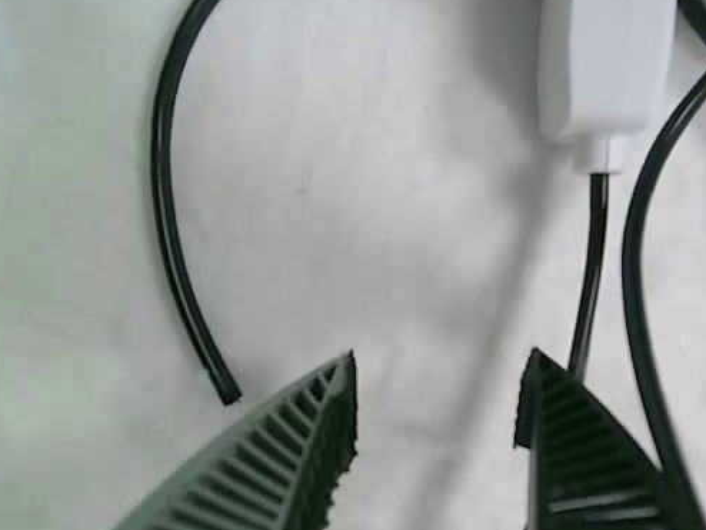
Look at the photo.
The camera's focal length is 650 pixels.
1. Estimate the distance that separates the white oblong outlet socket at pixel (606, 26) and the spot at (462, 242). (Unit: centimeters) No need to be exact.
5 centimetres
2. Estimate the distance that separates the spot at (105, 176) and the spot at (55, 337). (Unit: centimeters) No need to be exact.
4 centimetres
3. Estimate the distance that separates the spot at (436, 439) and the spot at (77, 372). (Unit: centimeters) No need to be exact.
9 centimetres
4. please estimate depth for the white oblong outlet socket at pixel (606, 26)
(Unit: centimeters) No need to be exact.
12 centimetres
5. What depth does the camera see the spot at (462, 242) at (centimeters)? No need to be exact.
15 centimetres
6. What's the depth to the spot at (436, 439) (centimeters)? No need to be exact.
15 centimetres
